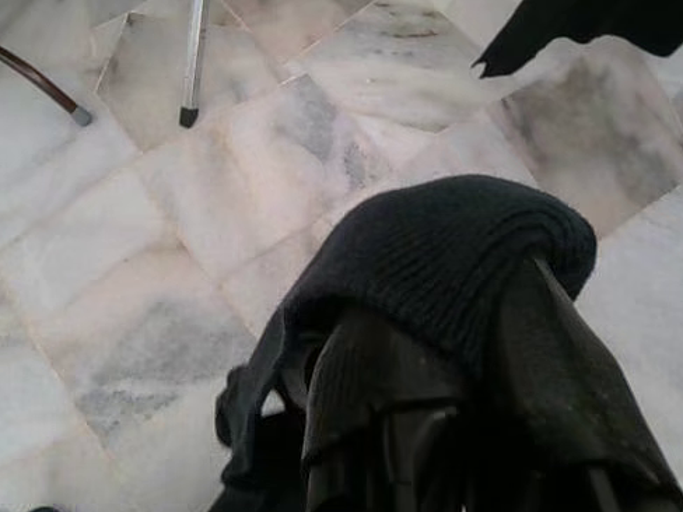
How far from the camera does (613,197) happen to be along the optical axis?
0.948 meters

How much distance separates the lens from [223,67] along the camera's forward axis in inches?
40.73

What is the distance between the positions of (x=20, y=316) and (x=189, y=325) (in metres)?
0.244

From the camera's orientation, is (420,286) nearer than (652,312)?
Yes

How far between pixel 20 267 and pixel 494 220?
3.060 feet

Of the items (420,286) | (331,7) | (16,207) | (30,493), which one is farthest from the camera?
(331,7)

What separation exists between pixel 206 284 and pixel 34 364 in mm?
257

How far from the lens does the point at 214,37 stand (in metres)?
1.066

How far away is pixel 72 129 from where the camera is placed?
38.03 inches

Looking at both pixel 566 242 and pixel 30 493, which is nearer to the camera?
pixel 566 242

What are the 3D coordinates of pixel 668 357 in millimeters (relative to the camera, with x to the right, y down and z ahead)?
(477, 149, 839)

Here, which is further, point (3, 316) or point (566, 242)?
point (3, 316)

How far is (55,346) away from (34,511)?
0.699 ft

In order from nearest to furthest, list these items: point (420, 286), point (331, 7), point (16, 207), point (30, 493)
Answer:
point (420, 286)
point (30, 493)
point (16, 207)
point (331, 7)

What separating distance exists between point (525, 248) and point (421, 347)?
21 mm

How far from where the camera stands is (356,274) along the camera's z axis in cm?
6.9

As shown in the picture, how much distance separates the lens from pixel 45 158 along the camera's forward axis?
37.02 inches

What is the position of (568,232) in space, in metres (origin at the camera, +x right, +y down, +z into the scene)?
(0.032, -0.003, 0.082)

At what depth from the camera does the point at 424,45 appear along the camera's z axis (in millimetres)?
1080

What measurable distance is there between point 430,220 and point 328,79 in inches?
39.69

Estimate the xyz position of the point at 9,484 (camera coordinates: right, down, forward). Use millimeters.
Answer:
(-423, 291, 736)

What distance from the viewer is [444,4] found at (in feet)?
3.720

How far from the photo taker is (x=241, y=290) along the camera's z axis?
85.5 cm
